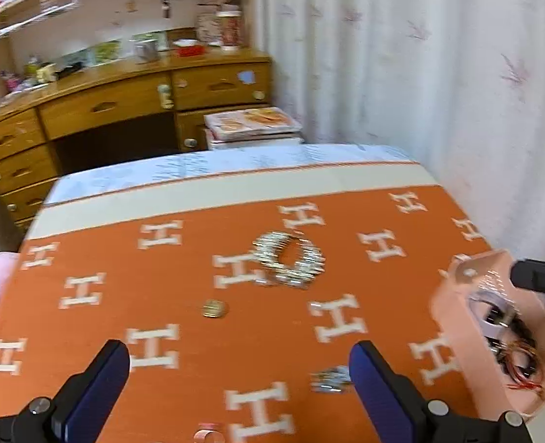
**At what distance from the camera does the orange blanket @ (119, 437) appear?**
166 mm

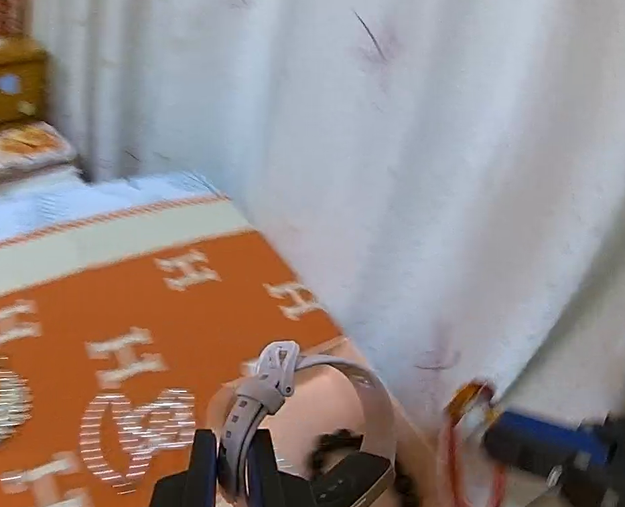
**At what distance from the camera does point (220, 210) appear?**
477 mm

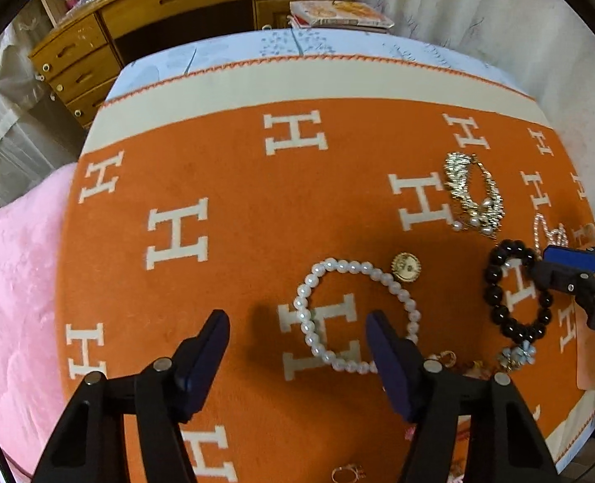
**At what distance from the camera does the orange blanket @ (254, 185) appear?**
169 mm

